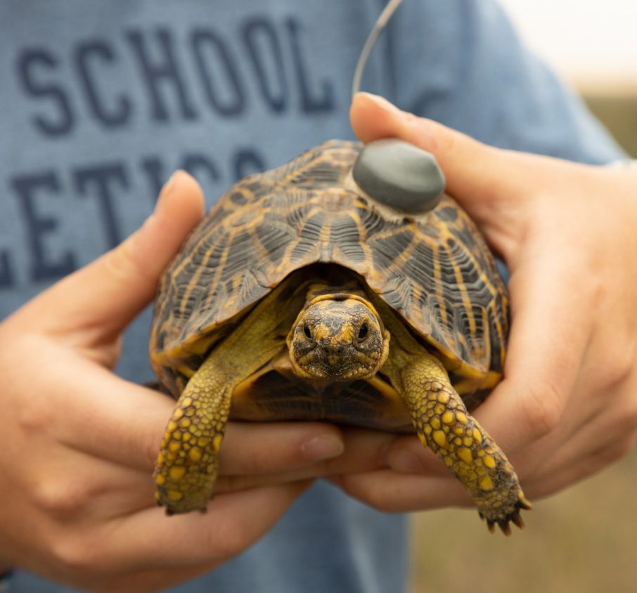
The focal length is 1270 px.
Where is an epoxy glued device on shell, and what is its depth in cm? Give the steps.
Pixel: (399, 176)
Opposite edges: (358, 157), (441, 194)
Span in the image = √((441 − 358)² + (194 − 157)²) = 91 px
True span ≈ 2.7 cm
Distance = focal length × true span ÷ span in the image = 1270 × 2.7 ÷ 91 = 37.7 cm
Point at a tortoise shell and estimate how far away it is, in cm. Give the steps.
Pixel: (344, 239)
Opposite edges: (175, 258), (501, 281)
Span in the image = √((501 − 175)² + (281 − 258)²) = 327 px
True span ≈ 9.8 cm
Distance = focal length × true span ÷ span in the image = 1270 × 9.8 ÷ 327 = 38.1 cm
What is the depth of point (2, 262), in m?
0.449
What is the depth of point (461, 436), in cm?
35.9
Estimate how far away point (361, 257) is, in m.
0.364
